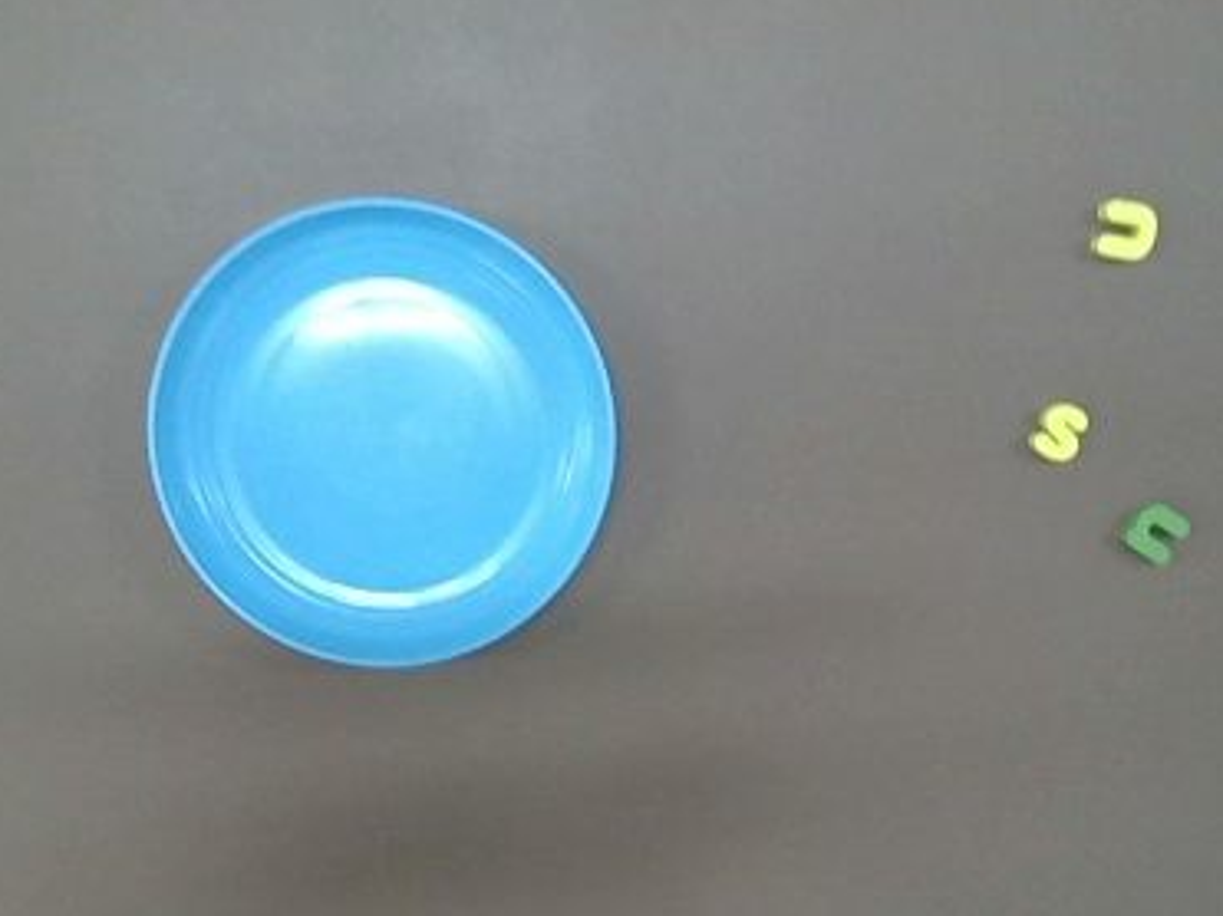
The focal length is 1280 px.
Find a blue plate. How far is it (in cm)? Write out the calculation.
Location: (380, 433)
Edges: (146, 433), (618, 433)
Size in pixels = 618 - 146 = 472 px
Actual size: about 19.9 cm
Depth = focal length * actual size / size in pixels = 1280 * 19.9 / 472 = 54.0 cm
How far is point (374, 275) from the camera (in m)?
0.542
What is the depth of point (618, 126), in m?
0.538
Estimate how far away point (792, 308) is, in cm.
55.7
